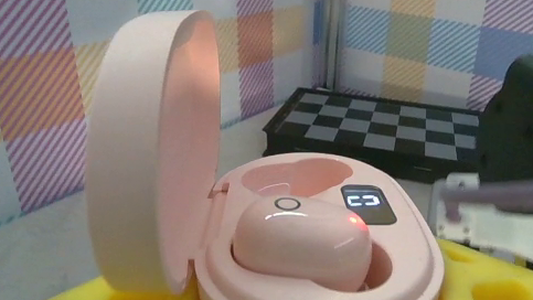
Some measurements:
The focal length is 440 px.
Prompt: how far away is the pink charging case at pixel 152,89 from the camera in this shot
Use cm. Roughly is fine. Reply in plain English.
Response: In this image, the depth of the pink charging case at pixel 152,89 is roughly 5 centimetres.

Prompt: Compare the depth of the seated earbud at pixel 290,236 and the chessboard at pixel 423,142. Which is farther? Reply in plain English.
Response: Measured from the camera, the farther of the seated earbud at pixel 290,236 and the chessboard at pixel 423,142 is the chessboard.

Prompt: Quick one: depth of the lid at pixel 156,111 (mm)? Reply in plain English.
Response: The estimated depth of the lid at pixel 156,111 from the camera is 46 millimetres.

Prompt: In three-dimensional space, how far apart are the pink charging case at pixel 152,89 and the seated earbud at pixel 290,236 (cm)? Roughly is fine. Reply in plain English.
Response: Going straight from the pink charging case at pixel 152,89 to the seated earbud at pixel 290,236 covers 3 centimetres.

